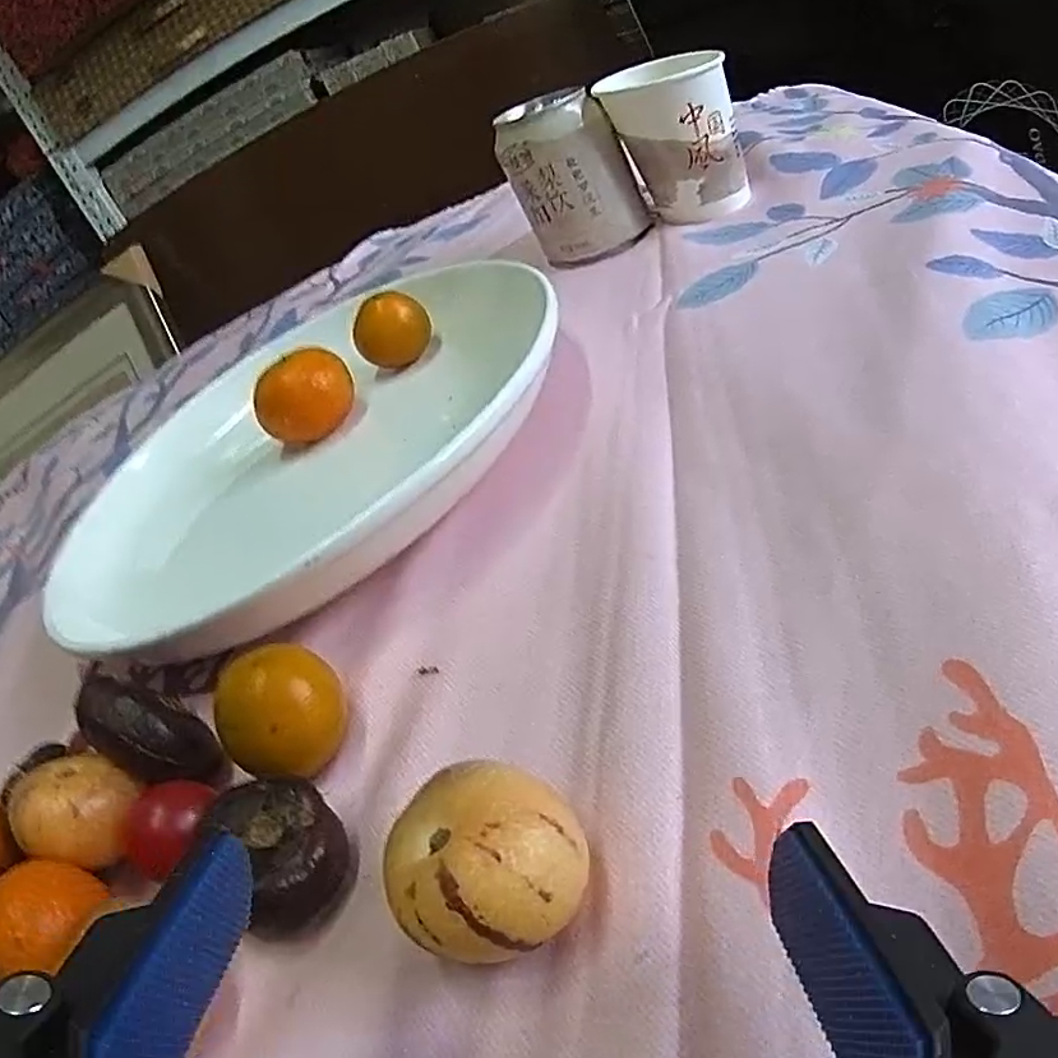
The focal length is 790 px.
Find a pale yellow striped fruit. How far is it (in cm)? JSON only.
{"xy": [486, 877], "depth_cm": 13.1}
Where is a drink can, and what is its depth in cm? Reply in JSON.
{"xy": [569, 176], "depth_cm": 35.9}
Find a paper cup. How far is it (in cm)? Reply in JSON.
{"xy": [682, 138], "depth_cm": 33.2}
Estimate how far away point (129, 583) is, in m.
0.33
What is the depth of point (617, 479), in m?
0.24
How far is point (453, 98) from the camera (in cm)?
97.0
